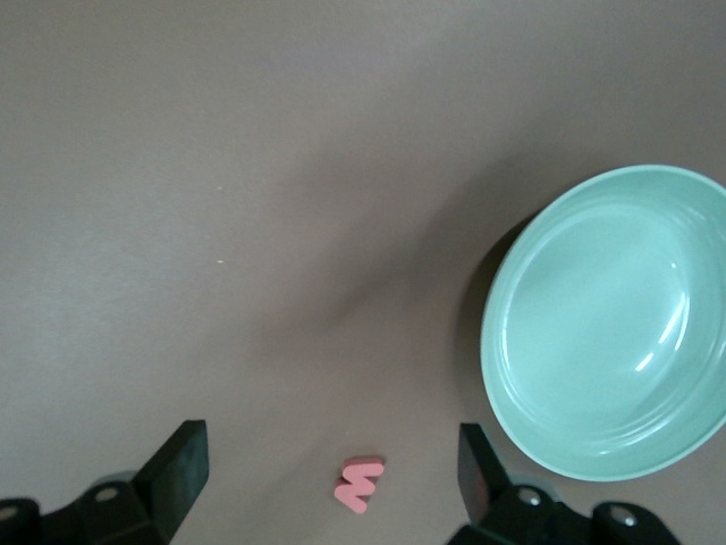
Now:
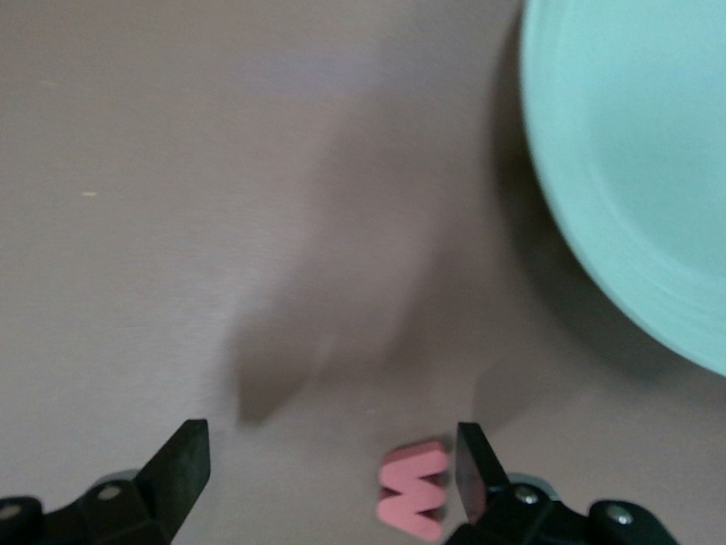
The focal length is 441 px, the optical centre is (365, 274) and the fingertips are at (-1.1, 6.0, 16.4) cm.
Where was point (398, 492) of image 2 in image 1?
[349, 482]
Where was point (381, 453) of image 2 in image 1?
[343, 458]
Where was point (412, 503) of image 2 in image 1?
[355, 490]
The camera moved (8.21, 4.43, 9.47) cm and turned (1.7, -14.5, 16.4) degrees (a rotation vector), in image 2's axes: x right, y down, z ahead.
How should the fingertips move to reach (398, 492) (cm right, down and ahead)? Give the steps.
Same point in image 1: (349, 482)
Lens distortion: small
With the camera's turn undone = (349, 482) rotated by (-1.7, 14.5, -16.4) degrees = (527, 486)
Disparity in x = 527 - 398 = 129 px
Pixels from centre = 527 - 365 = 162 px
Depth = (focal length * move right - pixels from centre * move ahead) / disparity = (441 * 8.21 - 162 * 9.47) / 129 = (3620.61 - 1534.14) / 129 = 2086.47 / 129 = 16.2 cm
Right of the camera = (x - centre x) * depth / focal length = (398 - 365) * 16.2 / 441 = 1.2 cm
Down from the camera = (y - centre y) * depth / focal length = (492 - 274) * 16.2 / 441 = 8.0 cm
Offset = (right, down, depth) - fingertips = (1.2, 8.0, 16.2) - (-1.1, 6.0, 16.4) = (2.3, 2.0, -0.2) cm
If I closed now, would that point be between the fingertips? no
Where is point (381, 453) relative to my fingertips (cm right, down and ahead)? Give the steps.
Same point in image 1: (343, 458)
Lens distortion: small
With the camera's turn undone = (343, 458) rotated by (-1.7, 14.5, -16.4) degrees = (513, 463)
Disparity in x = 513 - 381 = 132 px
Pixels from centre = 513 - 365 = 148 px
Depth = (focal length * move right - pixels from centre * move ahead) / disparity = (441 * 8.21 - 148 * 9.47) / 132 = (3620.61 - 1401.56) / 132 = 2219.05 / 132 = 16.8 cm
Right of the camera = (x - centre x) * depth / focal length = (381 - 365) * 16.8 / 441 = 0.6 cm
Down from the camera = (y - centre y) * depth / focal length = (453 - 274) * 16.8 / 441 = 6.8 cm
Offset = (right, down, depth) - fingertips = (0.6, 6.8, 16.8) - (-1.1, 6.0, 16.4) = (1.7, 0.8, 0.4) cm
If I closed now, would that point be between the fingertips? yes
